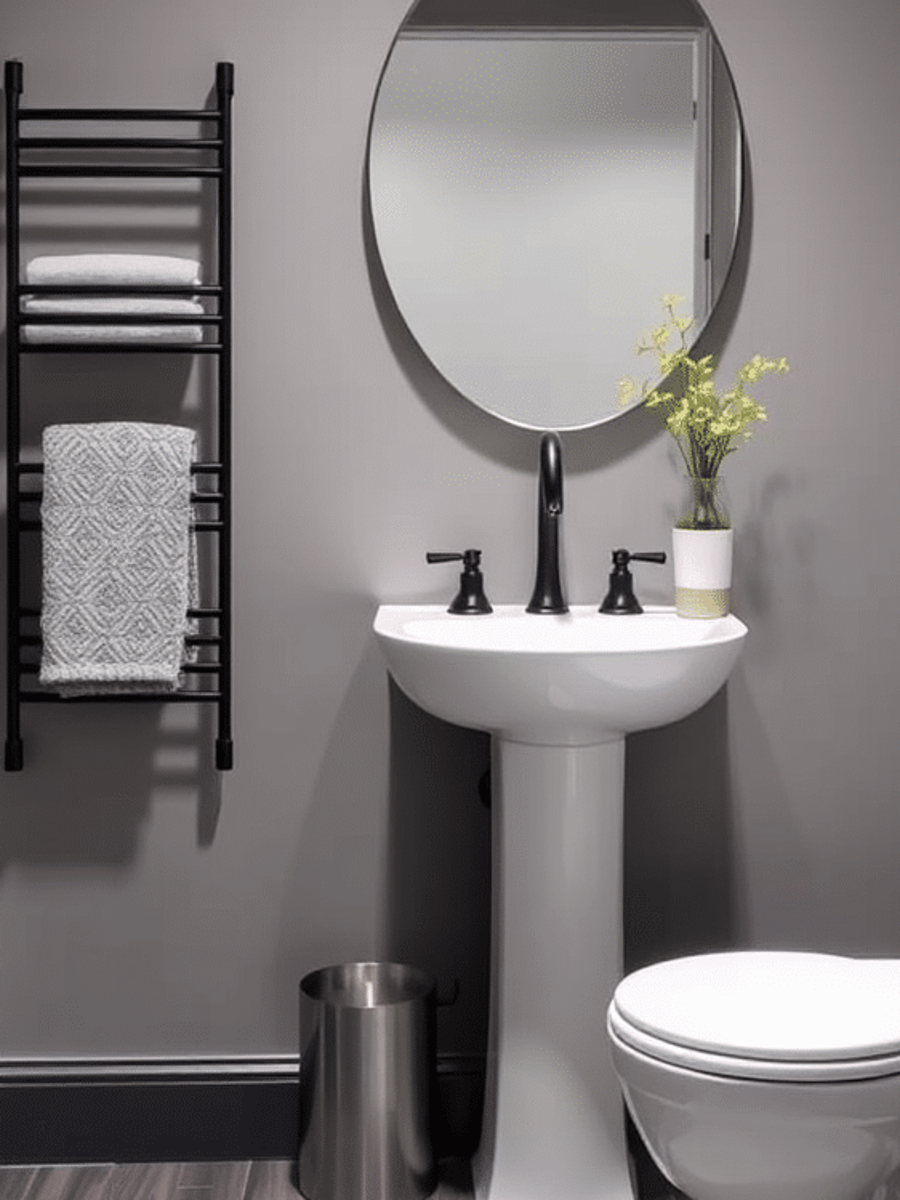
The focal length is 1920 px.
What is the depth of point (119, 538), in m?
2.834
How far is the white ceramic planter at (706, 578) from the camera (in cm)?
286.9
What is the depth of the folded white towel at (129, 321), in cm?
283.8
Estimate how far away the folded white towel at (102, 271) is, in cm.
281.4
